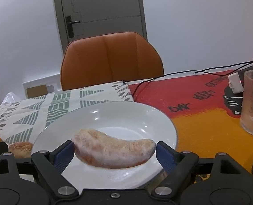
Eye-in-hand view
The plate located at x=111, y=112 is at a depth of 30.0 centimetres.
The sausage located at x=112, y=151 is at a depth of 11.9 centimetres.
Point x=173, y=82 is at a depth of 49.5 centimetres.
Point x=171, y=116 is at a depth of 32.7 centimetres.
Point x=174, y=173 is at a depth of 6.9 centimetres.
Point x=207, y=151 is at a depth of 22.3 centimetres.
